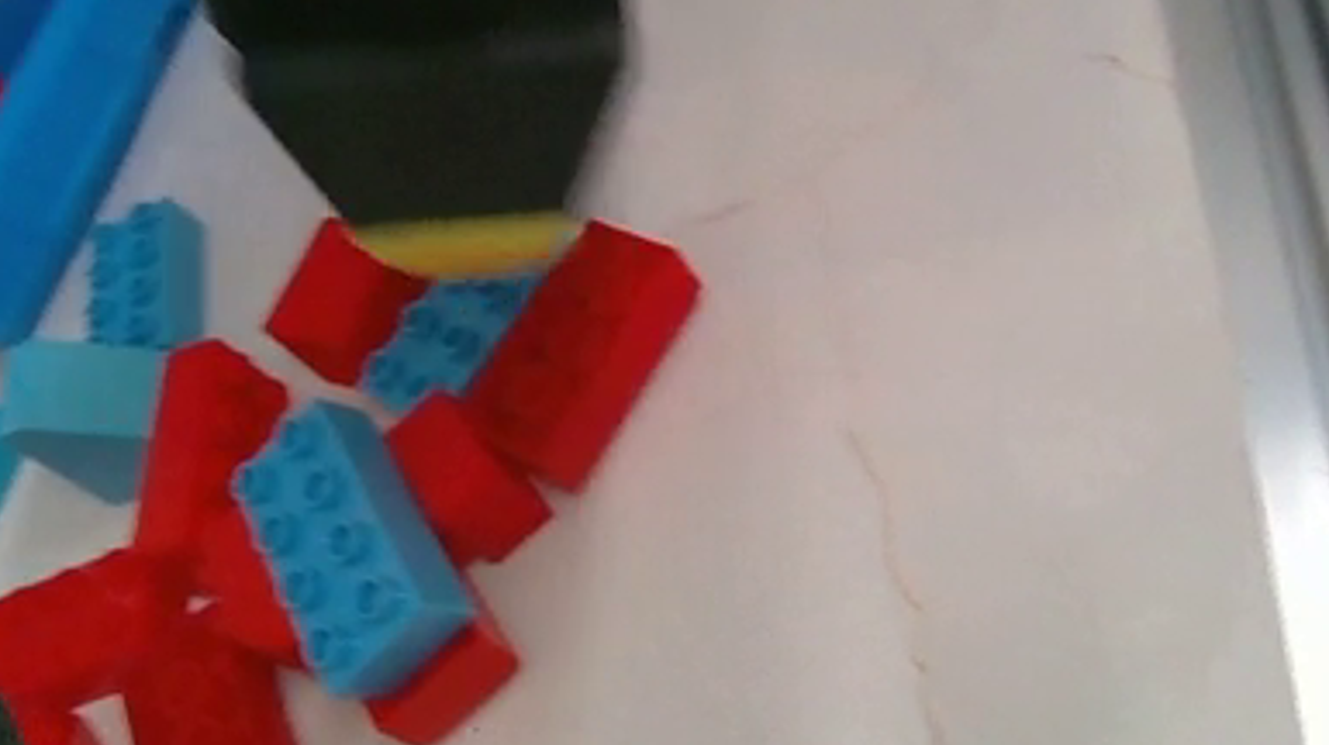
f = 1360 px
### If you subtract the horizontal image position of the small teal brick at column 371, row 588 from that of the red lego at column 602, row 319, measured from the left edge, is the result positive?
yes

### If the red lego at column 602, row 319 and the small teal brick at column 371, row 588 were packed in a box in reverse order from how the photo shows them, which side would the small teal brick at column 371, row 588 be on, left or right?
right

